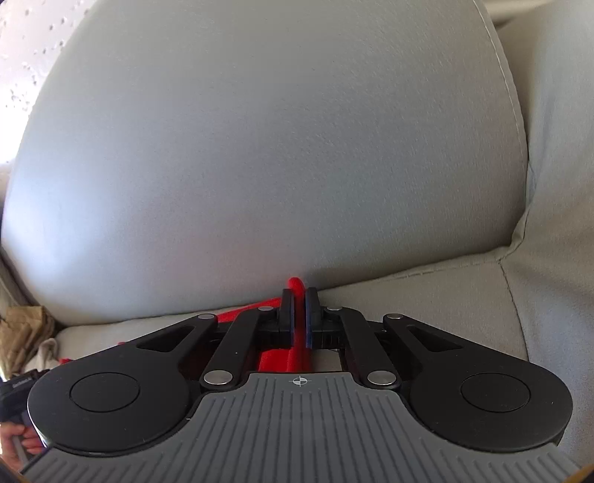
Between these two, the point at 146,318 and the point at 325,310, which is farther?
the point at 146,318

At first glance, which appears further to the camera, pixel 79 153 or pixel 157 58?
pixel 79 153

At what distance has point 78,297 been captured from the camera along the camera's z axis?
0.904 feet

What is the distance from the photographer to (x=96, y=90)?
11.5 cm

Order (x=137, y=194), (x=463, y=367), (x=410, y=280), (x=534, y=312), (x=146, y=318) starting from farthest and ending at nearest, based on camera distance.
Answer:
(x=146, y=318) > (x=137, y=194) > (x=410, y=280) > (x=534, y=312) > (x=463, y=367)

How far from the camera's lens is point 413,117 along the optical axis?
0.326 feet

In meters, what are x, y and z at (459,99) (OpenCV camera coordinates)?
(0.063, -0.056, 0.090)

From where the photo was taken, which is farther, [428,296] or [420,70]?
[428,296]

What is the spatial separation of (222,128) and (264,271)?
8.3 cm

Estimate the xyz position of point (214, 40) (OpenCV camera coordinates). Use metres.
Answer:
(-0.040, -0.086, 0.095)

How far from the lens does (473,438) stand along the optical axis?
34 millimetres

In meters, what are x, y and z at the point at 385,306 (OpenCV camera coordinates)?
(0.038, 0.033, 0.124)

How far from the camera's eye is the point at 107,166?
0.144 m

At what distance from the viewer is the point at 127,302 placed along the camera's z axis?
23.0 centimetres

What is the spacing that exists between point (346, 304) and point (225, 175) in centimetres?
9.0

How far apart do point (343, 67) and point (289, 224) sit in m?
0.078

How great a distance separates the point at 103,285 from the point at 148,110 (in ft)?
0.671

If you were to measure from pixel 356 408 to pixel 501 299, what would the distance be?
0.090 m

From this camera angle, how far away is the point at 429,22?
0.250 ft

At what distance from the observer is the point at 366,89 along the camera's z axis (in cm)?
9.7

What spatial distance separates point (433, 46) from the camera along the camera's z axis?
0.267 ft

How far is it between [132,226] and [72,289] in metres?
0.234

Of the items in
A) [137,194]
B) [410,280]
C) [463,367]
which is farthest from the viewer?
[137,194]
